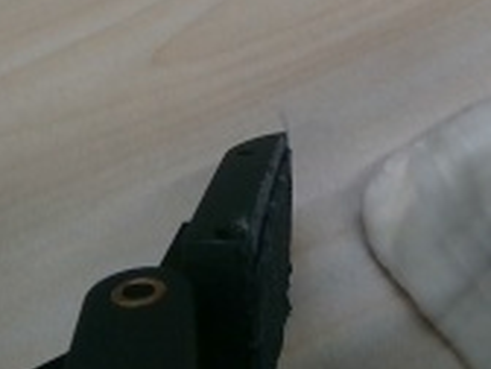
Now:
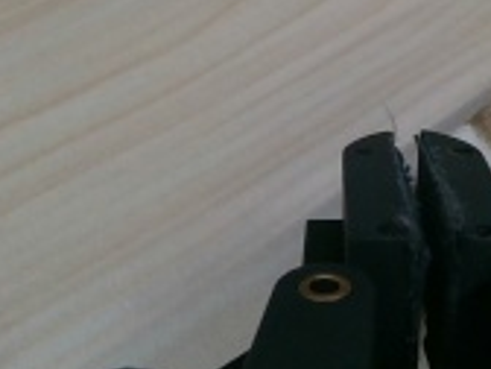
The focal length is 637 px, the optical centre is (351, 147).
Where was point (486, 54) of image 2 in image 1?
out of view
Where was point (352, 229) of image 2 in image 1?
on the gripper
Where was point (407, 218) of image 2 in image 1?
on the gripper
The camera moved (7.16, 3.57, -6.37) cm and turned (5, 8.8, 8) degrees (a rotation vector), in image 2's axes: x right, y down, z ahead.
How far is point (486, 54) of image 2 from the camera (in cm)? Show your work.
Same point in image 1: out of view, so can't triangulate
Depth by eye: about 19.5 cm
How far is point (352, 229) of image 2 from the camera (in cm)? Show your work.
Same point in image 1: it moves with the camera, so can't triangulate
Depth by eye: about 8.2 cm
